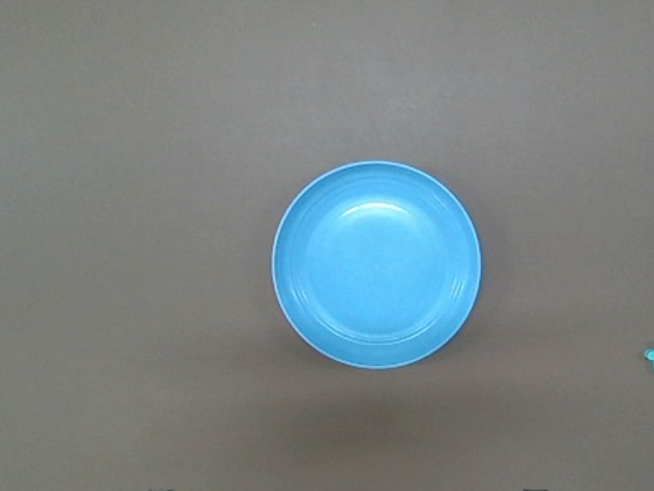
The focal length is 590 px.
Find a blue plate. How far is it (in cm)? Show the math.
Location: (377, 247)
Edge pixels: (376, 161), (376, 368)
Size in the image = 368 − 161 = 207 px
True size ≈ 19.7 cm
Depth = focal length × true size / size in the image = 590 × 19.7 / 207 = 56.1 cm
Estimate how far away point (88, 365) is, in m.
0.590
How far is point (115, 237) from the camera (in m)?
0.572
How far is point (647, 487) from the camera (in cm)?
60.5
